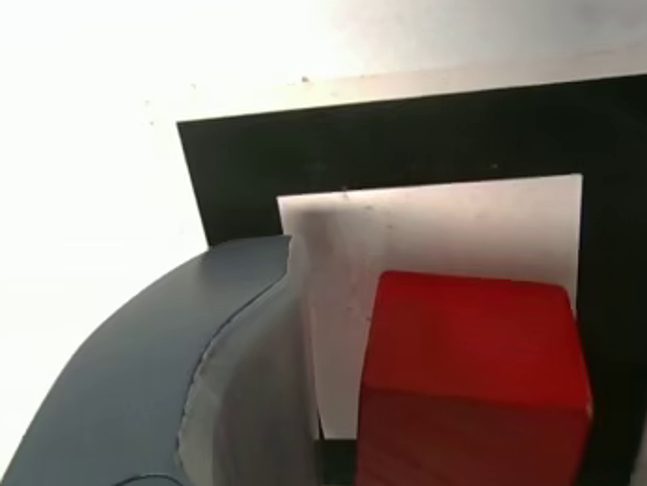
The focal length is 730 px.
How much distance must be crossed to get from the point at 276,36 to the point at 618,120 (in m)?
0.07

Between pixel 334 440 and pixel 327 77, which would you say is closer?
pixel 327 77

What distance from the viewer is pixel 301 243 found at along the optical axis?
161 millimetres

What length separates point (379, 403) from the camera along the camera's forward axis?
12.7 cm

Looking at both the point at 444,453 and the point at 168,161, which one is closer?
the point at 444,453

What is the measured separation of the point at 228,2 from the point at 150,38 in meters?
0.02

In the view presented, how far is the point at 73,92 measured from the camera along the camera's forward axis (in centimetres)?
15.1

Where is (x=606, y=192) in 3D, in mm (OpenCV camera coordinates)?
(55, -10, 145)

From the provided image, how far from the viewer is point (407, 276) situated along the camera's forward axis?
0.518 ft

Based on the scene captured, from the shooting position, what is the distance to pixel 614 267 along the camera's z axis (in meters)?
0.15

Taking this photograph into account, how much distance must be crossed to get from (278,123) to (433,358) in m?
0.06

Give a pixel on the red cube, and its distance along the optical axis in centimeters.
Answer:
(474, 403), 12.3 centimeters

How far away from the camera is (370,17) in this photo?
13.6 centimetres

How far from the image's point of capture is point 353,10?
13.6 cm

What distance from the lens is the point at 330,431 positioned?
0.19m

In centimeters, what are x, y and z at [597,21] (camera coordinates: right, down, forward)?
(4.7, -3.8, 13.1)

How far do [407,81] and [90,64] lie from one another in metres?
0.06

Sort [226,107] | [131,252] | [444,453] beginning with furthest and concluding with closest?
[131,252]
[226,107]
[444,453]
